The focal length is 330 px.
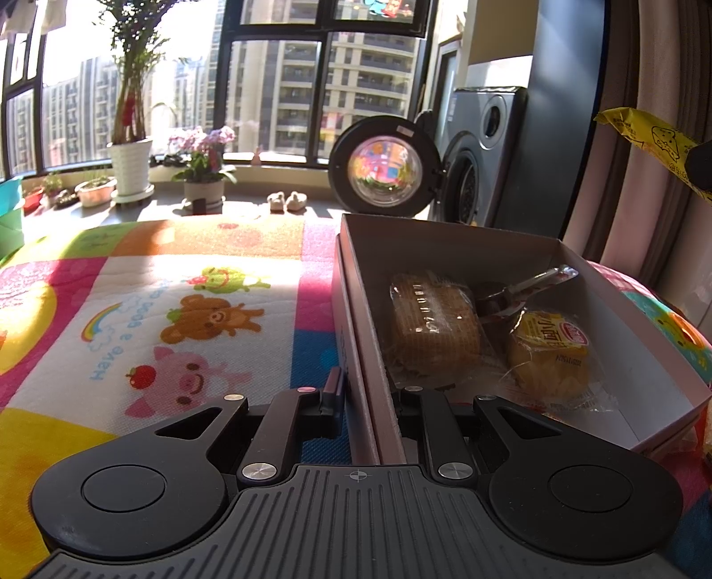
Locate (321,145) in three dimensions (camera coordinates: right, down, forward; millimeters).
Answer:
(-262, -1094, 2198)

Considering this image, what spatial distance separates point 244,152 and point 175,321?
234.4 cm

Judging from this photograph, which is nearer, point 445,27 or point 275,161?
point 445,27

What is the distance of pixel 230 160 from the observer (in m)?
2.035

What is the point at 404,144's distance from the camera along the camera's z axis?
130.6 centimetres

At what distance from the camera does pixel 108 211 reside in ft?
5.046

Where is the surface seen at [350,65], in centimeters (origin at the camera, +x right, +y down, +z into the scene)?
(-5.4, -166.4, 196.1)

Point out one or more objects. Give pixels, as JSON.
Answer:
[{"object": "box wall", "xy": [362, 339]}]

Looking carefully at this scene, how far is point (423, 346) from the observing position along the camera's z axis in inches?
7.17

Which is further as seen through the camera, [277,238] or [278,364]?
[277,238]

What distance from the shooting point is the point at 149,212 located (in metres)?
1.587

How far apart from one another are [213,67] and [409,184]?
192.1 centimetres

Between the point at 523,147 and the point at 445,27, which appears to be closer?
the point at 523,147

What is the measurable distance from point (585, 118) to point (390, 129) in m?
0.909

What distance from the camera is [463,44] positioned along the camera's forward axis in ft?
3.754

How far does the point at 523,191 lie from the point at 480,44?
2.847ft

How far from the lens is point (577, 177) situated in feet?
1.814

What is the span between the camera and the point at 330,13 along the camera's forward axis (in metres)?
1.465
